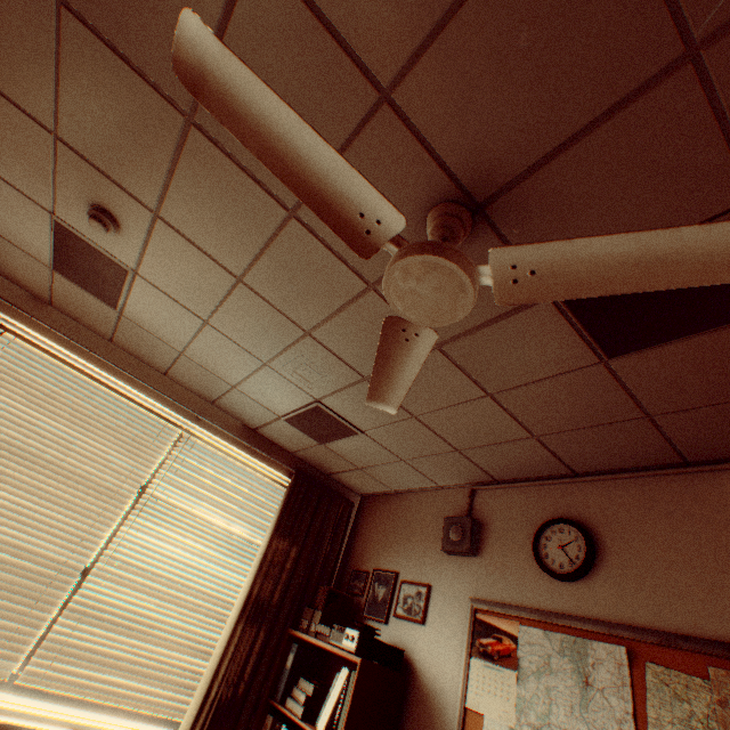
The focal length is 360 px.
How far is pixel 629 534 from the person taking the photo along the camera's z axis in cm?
233

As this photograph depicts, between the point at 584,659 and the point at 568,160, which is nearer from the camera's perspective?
the point at 568,160

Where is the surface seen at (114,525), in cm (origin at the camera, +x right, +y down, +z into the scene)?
(-220, 141, 321)

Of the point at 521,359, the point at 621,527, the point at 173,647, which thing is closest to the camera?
the point at 521,359

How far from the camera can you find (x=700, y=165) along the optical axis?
1.17 meters

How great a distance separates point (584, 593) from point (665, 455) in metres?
1.02

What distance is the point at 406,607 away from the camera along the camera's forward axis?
3.21 meters

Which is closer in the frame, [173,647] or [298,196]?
[298,196]

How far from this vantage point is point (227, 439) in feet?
12.8

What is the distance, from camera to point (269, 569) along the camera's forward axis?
3547mm

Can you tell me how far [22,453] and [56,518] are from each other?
23.7 inches

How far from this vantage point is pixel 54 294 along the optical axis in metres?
3.11

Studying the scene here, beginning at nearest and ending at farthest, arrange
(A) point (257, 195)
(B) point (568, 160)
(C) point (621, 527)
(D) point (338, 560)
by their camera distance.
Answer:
(B) point (568, 160) < (A) point (257, 195) < (C) point (621, 527) < (D) point (338, 560)

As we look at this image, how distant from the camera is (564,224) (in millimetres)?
1430

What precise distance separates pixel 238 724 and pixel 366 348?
130 inches

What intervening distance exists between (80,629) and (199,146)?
11.9 feet

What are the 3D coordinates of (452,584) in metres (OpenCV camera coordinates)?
(0.73, 1.83, 3.04)

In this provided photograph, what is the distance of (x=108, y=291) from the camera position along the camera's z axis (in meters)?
2.79

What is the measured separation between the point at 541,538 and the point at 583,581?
36 centimetres

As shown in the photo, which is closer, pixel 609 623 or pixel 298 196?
pixel 298 196

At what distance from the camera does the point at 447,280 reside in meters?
1.21

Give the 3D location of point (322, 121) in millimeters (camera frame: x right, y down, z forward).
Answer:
(-165, -941, 1410)

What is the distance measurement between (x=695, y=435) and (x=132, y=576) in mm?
4313
